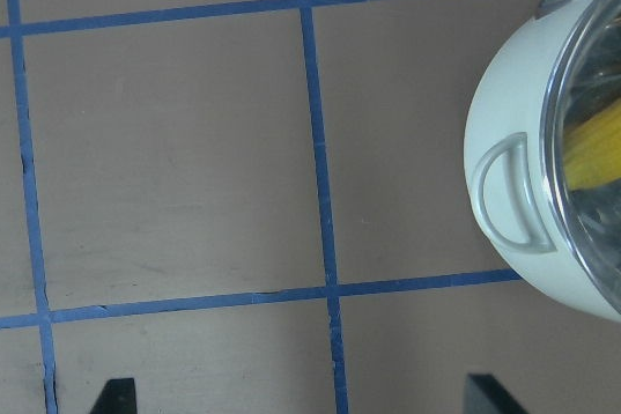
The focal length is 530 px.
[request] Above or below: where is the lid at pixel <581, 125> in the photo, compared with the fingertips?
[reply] The lid at pixel <581, 125> appears above the fingertips in the photo.
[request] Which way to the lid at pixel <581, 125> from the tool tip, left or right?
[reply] Right, that's it.
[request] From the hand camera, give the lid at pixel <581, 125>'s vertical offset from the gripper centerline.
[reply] The lid at pixel <581, 125> is 84 mm up.
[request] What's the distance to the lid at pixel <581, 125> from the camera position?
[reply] About 367 mm from the camera.
